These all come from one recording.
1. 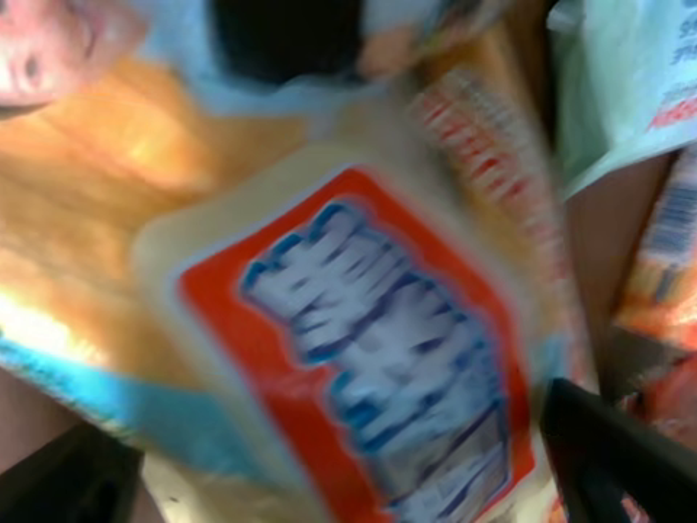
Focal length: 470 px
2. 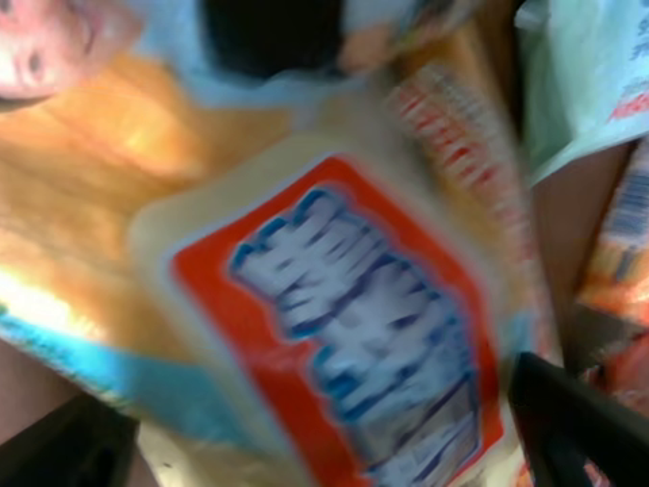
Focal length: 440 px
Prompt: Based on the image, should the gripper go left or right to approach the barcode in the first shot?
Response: right

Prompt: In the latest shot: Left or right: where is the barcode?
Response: right

